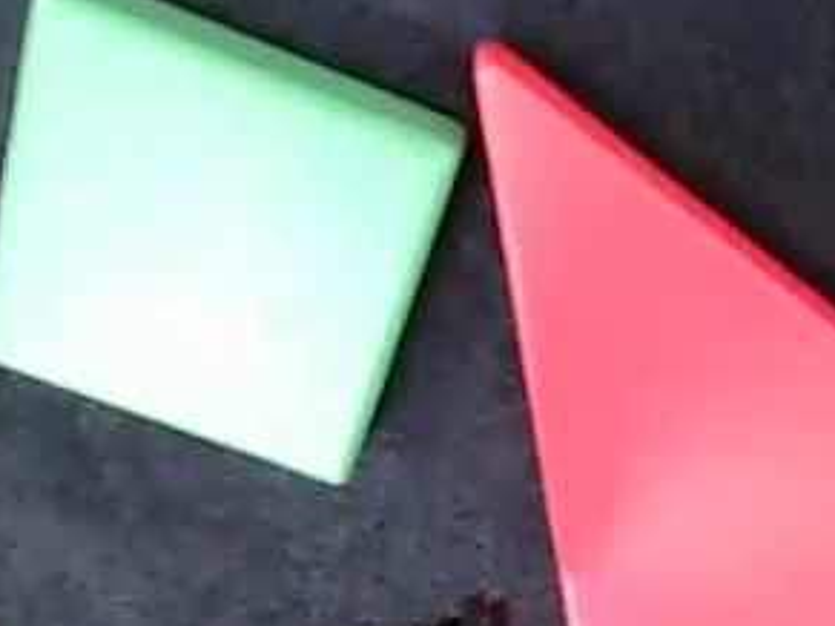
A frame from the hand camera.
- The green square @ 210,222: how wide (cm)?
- 3.7 cm
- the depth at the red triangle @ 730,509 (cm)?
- 13.1 cm
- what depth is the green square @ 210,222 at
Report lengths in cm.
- 11.4 cm
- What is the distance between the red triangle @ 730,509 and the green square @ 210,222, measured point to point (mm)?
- 56 mm
